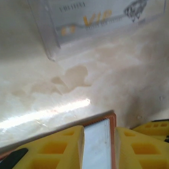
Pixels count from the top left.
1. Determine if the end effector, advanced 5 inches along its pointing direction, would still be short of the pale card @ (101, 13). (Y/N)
N
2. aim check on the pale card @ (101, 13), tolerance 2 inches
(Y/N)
N
